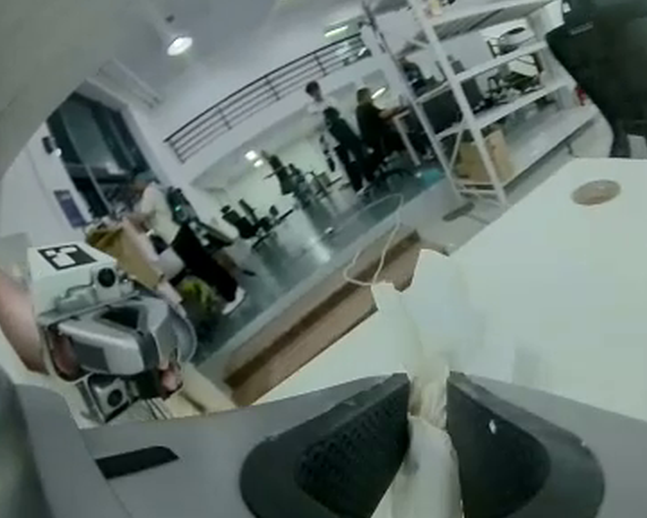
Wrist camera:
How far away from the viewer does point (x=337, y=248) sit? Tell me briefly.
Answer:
Point (x=337, y=248) sits 242.3 centimeters from the camera.
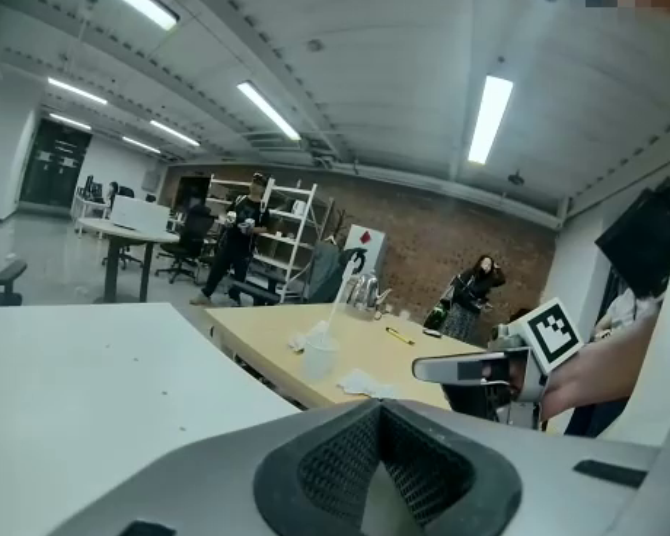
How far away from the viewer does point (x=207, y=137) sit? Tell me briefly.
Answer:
Point (x=207, y=137) sits 447.5 centimeters from the camera.
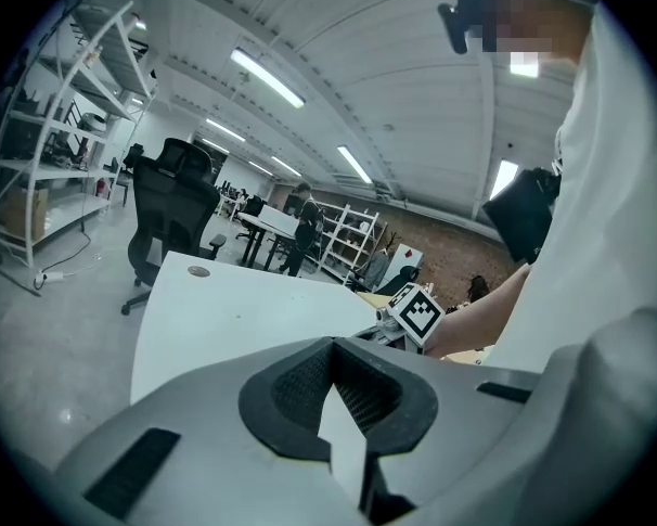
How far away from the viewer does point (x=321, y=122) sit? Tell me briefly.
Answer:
Point (x=321, y=122) sits 250.3 centimeters from the camera.
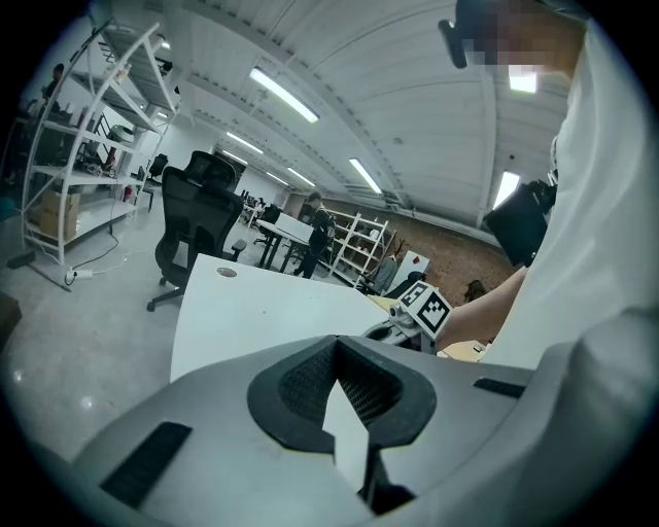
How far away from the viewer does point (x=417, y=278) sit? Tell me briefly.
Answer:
Point (x=417, y=278) sits 154.9 centimeters from the camera.
